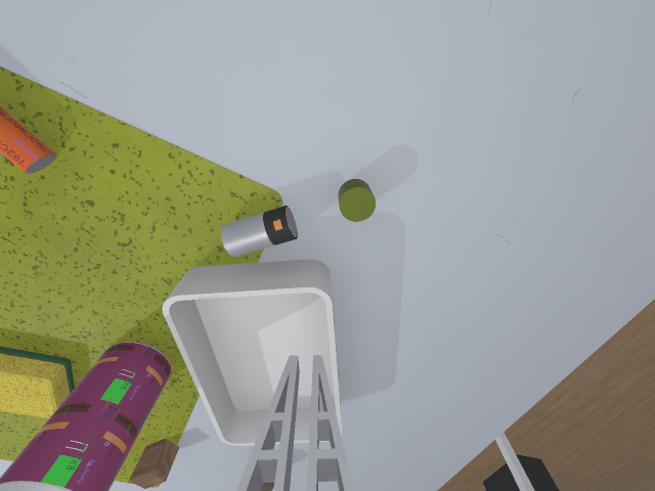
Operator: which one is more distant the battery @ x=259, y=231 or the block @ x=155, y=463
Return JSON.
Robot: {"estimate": "block"}
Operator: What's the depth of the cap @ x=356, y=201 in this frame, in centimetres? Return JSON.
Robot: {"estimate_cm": 19.6}
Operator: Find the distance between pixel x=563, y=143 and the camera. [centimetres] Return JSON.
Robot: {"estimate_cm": 19.9}
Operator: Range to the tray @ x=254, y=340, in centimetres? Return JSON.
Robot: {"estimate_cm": 28.1}
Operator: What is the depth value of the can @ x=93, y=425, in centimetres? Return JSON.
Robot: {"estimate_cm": 21.5}
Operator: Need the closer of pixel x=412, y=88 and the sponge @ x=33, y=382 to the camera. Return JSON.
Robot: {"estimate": "pixel x=412, y=88"}
